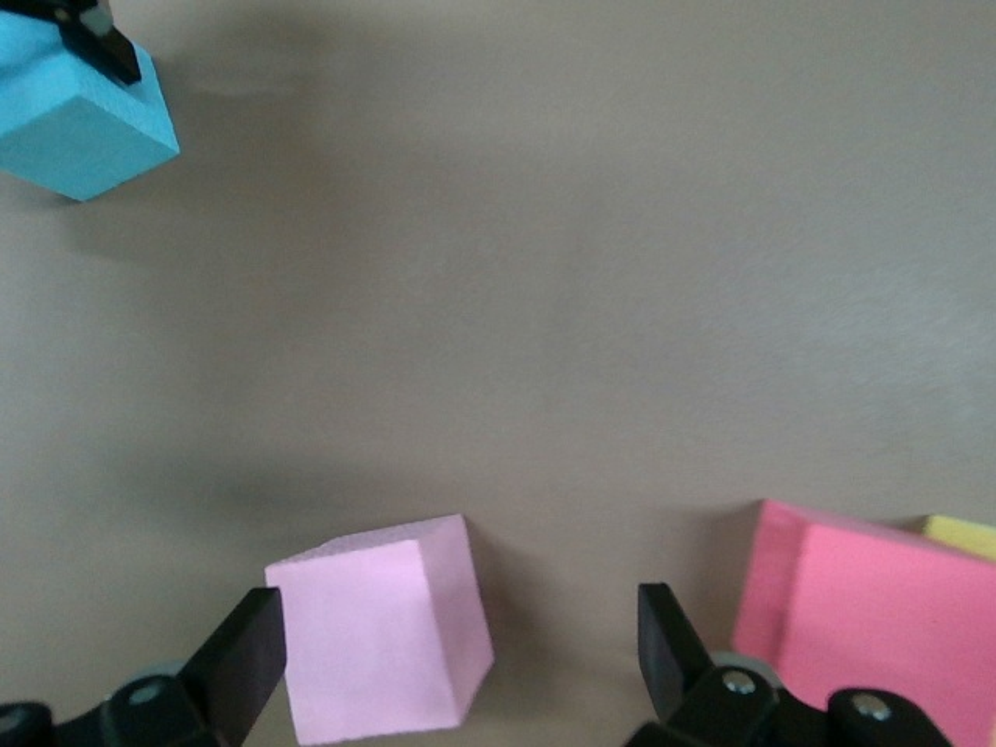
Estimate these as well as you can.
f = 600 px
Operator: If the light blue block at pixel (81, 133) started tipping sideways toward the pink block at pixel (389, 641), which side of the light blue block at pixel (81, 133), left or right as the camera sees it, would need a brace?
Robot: Right.
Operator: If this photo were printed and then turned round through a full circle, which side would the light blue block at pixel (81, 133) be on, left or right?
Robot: Left.
